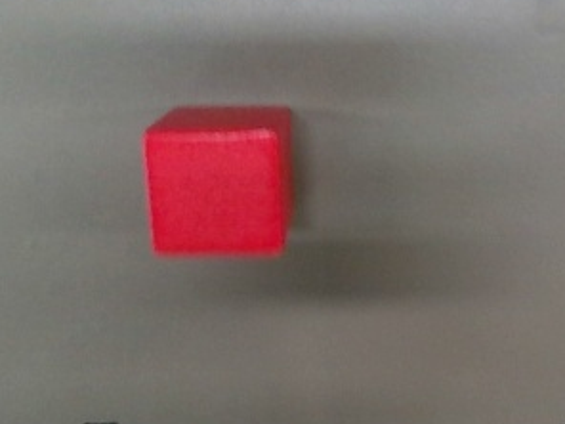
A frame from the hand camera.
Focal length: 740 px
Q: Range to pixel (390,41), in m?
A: The camera is 0.301 metres from pixel (390,41).
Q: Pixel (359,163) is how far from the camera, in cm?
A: Roughly 32.1 centimetres from the viewpoint.
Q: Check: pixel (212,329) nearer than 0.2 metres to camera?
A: No
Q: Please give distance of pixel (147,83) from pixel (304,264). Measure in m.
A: 0.104 metres or so.
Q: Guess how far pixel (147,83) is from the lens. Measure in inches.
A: It's 12.5 inches away.
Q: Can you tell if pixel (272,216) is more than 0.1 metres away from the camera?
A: Yes
